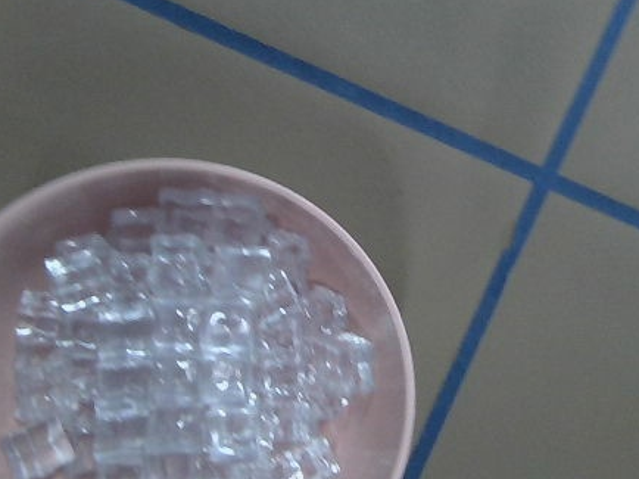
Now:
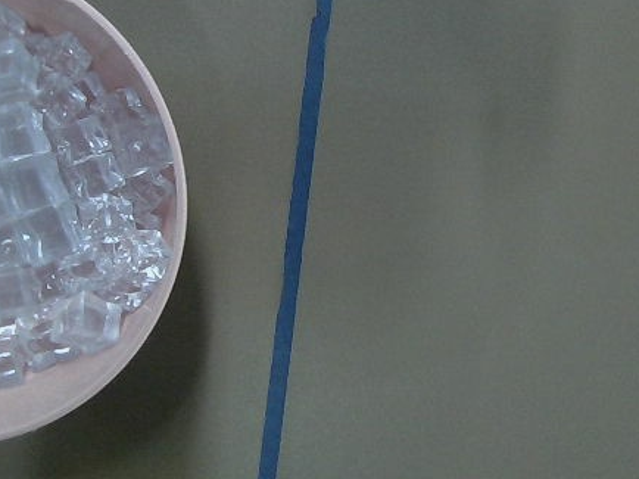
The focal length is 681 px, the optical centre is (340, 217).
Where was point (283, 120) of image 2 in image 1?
[448, 335]
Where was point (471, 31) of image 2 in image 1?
out of view
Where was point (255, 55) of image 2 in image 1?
[441, 268]
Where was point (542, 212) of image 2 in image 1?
out of view
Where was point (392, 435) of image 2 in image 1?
out of view
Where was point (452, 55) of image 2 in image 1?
[617, 319]
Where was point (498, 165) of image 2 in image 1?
[626, 430]
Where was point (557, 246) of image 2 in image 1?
out of view
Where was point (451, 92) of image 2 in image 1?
[606, 352]
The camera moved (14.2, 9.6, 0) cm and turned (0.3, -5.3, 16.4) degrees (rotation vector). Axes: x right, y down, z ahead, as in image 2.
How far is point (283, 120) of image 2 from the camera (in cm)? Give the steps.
Same point in image 1: (448, 335)
Lens distortion: small
With the camera's turn undone = (448, 335) rotated by (-0.3, 5.3, -16.4) degrees = (543, 296)
Parallax in x = 543 - 283 = 260 px
Pixels from centre = 543 - 340 = 203 px
Depth = (focal length * move right - pixels from centre * move ahead) / parallax = (681 * 14.2 - 203 * 0) / 260 = (9670.2 - 0) / 260 = 9670.2 / 260 = 37.2 cm
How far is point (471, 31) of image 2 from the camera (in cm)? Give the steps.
Same point in image 1: out of view, so can't triangulate
Depth ≈ 37.1 cm
